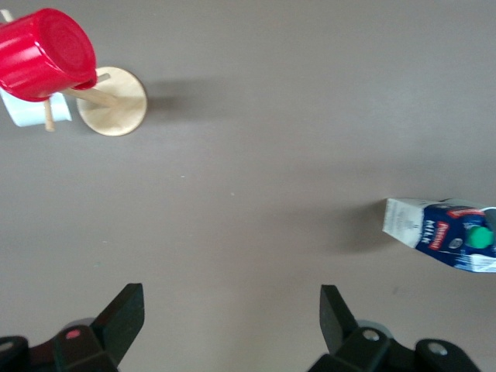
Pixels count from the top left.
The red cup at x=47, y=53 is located 10.6 inches from the end effector's fingertips.
